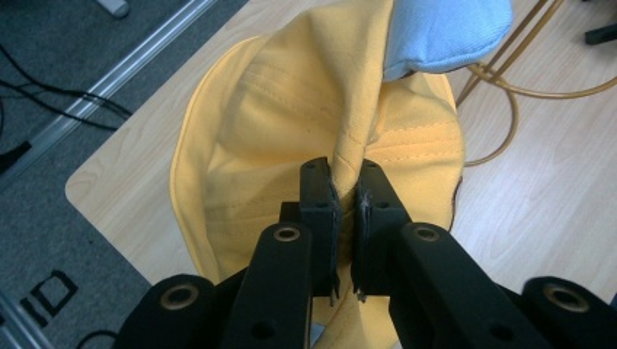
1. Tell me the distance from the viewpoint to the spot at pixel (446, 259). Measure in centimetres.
It's roughly 6.4 centimetres from the lens.
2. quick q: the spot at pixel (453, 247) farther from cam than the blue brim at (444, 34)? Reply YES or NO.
NO
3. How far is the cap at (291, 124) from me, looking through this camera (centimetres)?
15.4 centimetres or so.
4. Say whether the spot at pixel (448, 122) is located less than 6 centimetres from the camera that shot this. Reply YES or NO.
NO
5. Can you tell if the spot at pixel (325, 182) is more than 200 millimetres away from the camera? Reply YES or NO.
NO
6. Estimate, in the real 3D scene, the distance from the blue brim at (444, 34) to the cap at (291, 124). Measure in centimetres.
About 7.9 centimetres, straight-line.
